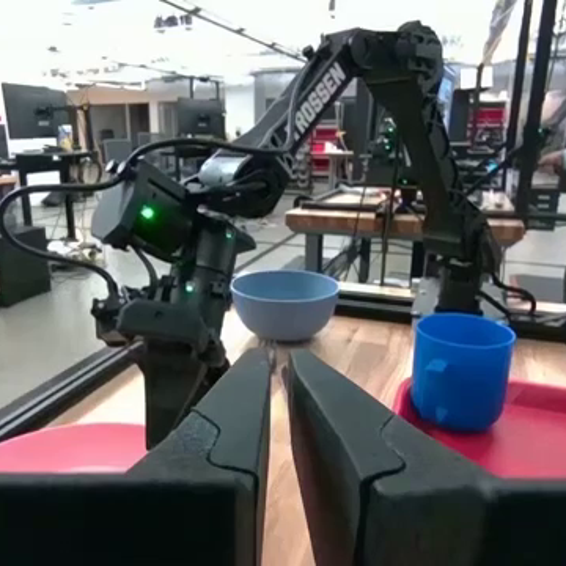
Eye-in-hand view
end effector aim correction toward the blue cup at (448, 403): Right: 0.180 meters; down: 0.200 meters.
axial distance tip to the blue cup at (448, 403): 0.300 meters.
